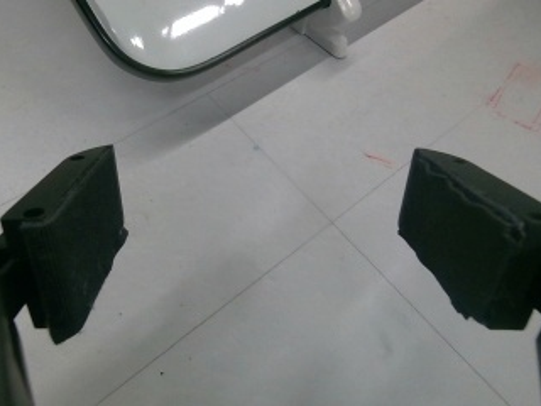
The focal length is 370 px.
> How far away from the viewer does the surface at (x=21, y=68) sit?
7.3 in
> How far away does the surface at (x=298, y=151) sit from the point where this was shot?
7.0 in
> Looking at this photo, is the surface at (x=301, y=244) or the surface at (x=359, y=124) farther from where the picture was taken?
the surface at (x=359, y=124)
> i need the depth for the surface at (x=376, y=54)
8.4 in
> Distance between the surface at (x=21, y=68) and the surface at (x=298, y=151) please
6.1 in
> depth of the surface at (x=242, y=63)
7.9 in
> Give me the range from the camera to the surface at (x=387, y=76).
8.1 in
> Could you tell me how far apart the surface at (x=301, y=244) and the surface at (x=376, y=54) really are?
5.0 in
